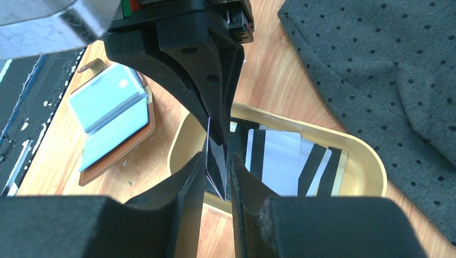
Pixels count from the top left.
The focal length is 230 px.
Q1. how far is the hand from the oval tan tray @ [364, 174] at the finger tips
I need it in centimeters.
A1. 15.8 cm

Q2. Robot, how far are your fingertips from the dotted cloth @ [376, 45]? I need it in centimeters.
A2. 21.0 cm

